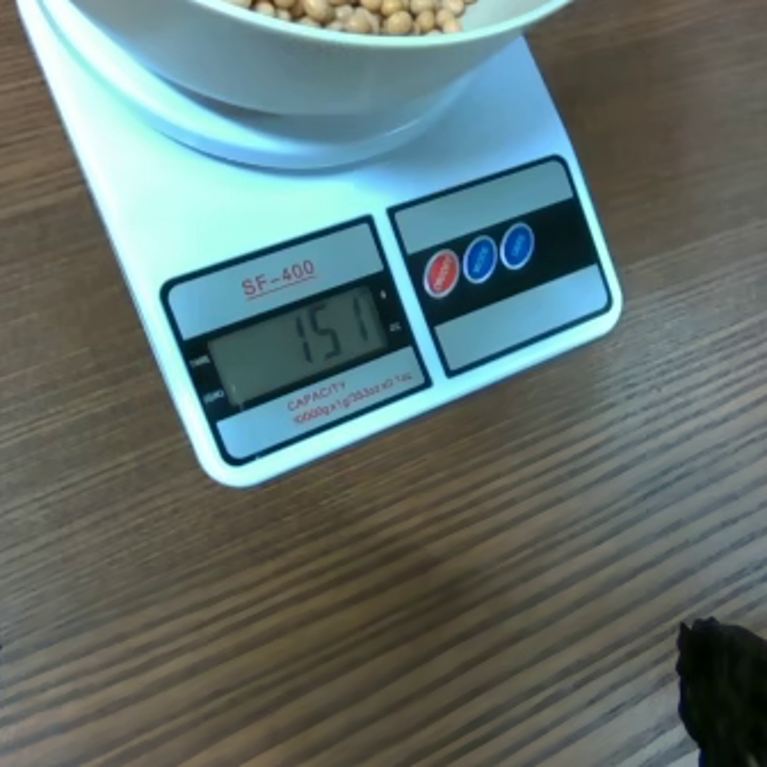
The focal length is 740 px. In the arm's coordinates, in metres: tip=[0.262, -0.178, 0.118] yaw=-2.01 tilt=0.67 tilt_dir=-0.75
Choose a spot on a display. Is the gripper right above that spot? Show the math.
Display: at (325, 334)
Where the gripper would land: (248, 584)
Error right in the image ≈ 0.018 m
Error up in the image ≈ 0.072 m
Image right, in the arm's axes = (cos(yaw), sin(yaw)) = (cos(-2.01), sin(-2.01)) = (-0.425, -0.905)
Image up, in the arm's axes = (-sin(yaw), cos(yaw)) = (0.905, -0.425)
Move = error right × image right + error up × image up = 0.018 × (-0.425, -0.905) + 0.072 × (0.905, -0.425) = (0.058, -0.047) m
New position = tip + move = (0.262, -0.178) + (0.058, -0.047) = (0.320, -0.225) m
Distance to move = √(0.058² + (-0.047)²) = 0.075 m
Lined up (within 0.02 m)? 0.075 ≥ 0.02, so no
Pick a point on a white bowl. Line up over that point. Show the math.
White bowl: at (270, 65)
Where the gripper would land: (248, 584)
Error right in the image ≈ -0.008 m, ignoring height (the point only appears right of the landing spot because of the viewpoint)
Error up in the image ≈ 0.110 m
Image right, in the arm's axes = (cos(yaw), sin(yaw)) = (cos(-2.01), sin(-2.01)) = (-0.425, -0.905)
Image up, in the arm's axes = (-sin(yaw), cos(yaw)) = (0.905, -0.425)
Move = error right × image right + error up × image up = -0.008 × (-0.425, -0.905) + 0.110 × (0.905, -0.425) = (0.103, -0.040) m
New position = tip + move = (0.262, -0.178) + (0.103, -0.040) = (0.365, -0.218) m
Distance to move = √(0.103² + (-0.040)²) = 0.110 m
Lined up before moving (within 0.02 m)? 0.110 ≥ 0.02, so no
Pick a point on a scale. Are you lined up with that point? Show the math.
Scale: at (366, 263)
Where the gripper would land: (248, 584)
Error right in the image ≈ 0.030 m
Error up in the image ≈ 0.095 m
Image right, in the arm's axes = (cos(yaw), sin(yaw)) = (cos(-2.01), sin(-2.01)) = (-0.425, -0.905)
Image up, in the arm's axes = (-sin(yaw), cos(yaw)) = (0.905, -0.425)
Move = error right × image right + error up × image up = 0.030 × (-0.425, -0.905) + 0.095 × (0.905, -0.425) = (0.073, -0.068) m
New position = tip + move = (0.262, -0.178) + (0.073, -0.068) = (0.335, -0.246) m
Distance to move = √(0.073² + (-0.068)²) = 0.100 m
Lined up (within 0.02 m)? 0.100 ≥ 0.02, so no
